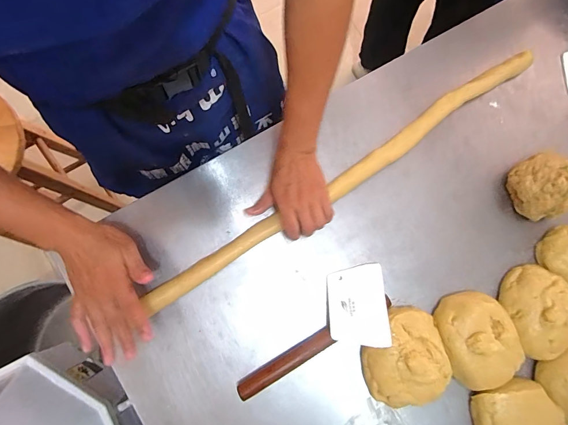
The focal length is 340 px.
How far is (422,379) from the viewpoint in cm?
50.4

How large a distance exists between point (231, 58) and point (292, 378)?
19.81 inches

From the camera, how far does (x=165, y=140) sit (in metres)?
0.53

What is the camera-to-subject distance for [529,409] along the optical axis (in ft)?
1.65

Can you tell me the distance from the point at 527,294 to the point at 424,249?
0.18 m

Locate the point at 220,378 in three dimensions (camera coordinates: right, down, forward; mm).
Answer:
(-97, 261, 536)

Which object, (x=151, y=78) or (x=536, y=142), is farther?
(x=536, y=142)

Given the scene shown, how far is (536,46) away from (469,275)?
0.55 metres

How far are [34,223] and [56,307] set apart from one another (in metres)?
0.77

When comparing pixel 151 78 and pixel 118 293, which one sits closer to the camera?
pixel 151 78

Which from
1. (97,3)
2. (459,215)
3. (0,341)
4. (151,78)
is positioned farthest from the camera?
(0,341)

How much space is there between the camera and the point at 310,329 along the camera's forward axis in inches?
21.74

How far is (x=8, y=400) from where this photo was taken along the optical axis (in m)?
0.53

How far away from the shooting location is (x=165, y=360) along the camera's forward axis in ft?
1.76

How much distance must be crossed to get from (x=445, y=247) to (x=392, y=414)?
29.4cm

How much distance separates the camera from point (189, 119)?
1.693ft

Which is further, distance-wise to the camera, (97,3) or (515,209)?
(515,209)

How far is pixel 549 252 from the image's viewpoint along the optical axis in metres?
0.58

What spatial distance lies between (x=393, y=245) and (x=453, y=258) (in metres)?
0.11

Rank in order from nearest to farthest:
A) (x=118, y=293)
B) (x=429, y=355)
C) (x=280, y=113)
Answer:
(x=118, y=293) < (x=429, y=355) < (x=280, y=113)

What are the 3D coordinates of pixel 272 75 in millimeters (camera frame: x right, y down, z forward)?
(-19, -256, 626)

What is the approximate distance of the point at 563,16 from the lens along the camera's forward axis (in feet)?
2.26

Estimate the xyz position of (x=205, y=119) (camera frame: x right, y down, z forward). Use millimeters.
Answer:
(-122, -147, 539)
